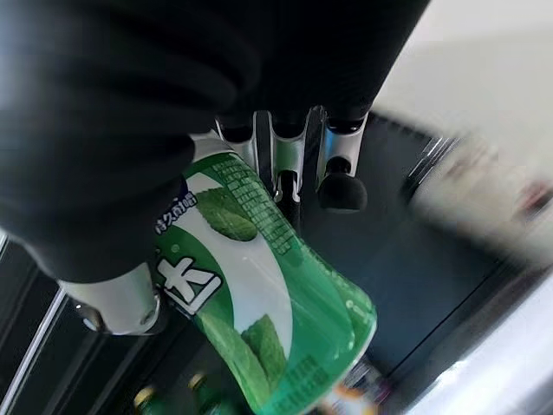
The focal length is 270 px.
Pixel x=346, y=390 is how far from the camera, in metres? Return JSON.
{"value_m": 0.340}
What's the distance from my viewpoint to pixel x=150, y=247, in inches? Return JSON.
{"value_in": 2.8}
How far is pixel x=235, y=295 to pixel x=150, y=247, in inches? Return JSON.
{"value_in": 1.2}
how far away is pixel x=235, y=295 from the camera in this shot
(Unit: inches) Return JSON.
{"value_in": 3.3}
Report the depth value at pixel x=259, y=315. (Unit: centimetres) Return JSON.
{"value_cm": 8.4}
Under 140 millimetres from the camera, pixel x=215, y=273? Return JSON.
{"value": true}
